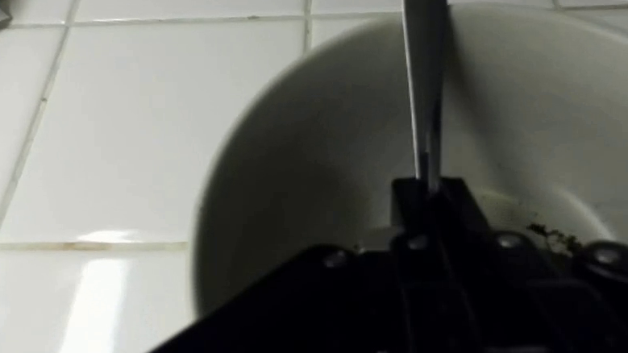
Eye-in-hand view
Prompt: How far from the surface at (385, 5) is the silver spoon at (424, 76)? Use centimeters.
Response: They're about 11.0 centimeters apart.

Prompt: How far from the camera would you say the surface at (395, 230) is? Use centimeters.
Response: Looks like 14.4 centimeters.

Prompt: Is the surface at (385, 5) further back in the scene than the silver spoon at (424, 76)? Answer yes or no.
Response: Yes

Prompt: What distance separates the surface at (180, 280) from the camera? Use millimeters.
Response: 207 millimeters from the camera.

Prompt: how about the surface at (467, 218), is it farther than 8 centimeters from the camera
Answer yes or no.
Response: Yes

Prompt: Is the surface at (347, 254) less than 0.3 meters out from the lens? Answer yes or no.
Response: Yes

